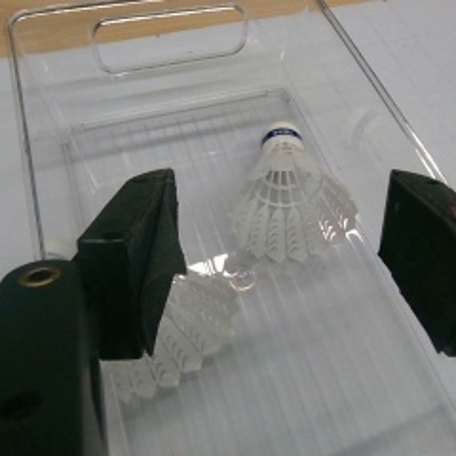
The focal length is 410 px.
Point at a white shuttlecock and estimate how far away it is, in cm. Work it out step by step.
Pixel: (295, 213)
Edges: (237, 239), (322, 169)
Size in pixels = sqrt((322 - 237)^2 + (239 - 169)^2) = 110 px
Actual size ≈ 6.6 cm
Distance from the camera = focal length * actual size / size in pixels = 410 * 6.6 / 110 = 24.6 cm
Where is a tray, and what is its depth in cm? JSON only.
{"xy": [158, 80], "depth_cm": 28.2}
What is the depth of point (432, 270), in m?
0.090
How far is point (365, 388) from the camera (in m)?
0.202
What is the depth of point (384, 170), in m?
0.268
